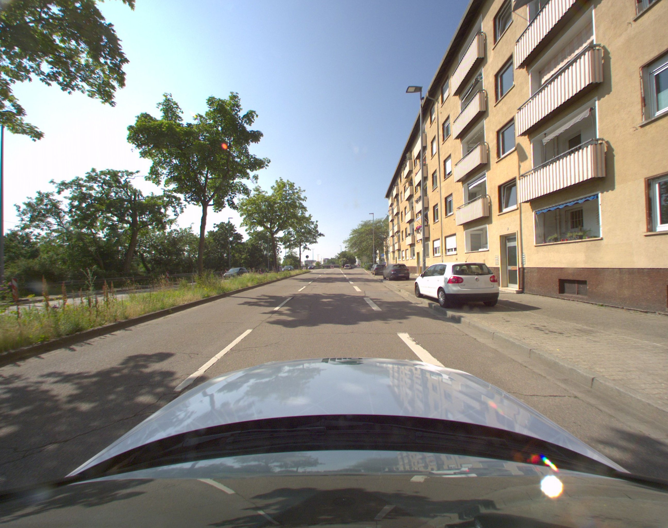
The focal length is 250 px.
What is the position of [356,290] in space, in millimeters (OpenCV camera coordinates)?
(1024, 1594, 14346)

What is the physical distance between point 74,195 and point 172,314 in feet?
69.1

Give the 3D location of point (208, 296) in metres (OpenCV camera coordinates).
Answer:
(-5.50, 1.40, 10.52)

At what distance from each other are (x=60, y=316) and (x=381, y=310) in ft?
26.2

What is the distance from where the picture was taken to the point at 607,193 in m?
7.23

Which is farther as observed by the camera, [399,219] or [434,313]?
[399,219]

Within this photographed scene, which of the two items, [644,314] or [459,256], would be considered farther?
[459,256]

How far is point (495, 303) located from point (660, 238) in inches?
152

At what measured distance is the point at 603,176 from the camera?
24.0 feet

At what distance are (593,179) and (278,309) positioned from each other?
1052cm

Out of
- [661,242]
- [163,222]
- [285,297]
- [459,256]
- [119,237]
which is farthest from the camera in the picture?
[163,222]

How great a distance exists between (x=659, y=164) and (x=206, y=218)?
53.7 ft

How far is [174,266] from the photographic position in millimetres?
30904

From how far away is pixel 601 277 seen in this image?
7472 millimetres

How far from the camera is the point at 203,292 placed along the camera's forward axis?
10.7 meters

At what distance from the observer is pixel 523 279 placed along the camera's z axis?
10752 millimetres

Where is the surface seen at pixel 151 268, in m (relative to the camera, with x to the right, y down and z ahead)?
(-22.25, 0.66, 29.71)

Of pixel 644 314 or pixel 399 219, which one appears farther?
pixel 399 219

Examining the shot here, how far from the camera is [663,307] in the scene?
6.01 metres

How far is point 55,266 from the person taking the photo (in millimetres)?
17709

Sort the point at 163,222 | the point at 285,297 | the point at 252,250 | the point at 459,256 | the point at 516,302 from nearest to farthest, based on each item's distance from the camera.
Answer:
the point at 516,302 < the point at 285,297 < the point at 459,256 < the point at 163,222 < the point at 252,250

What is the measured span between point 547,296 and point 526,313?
386cm

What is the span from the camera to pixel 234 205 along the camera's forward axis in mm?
14167
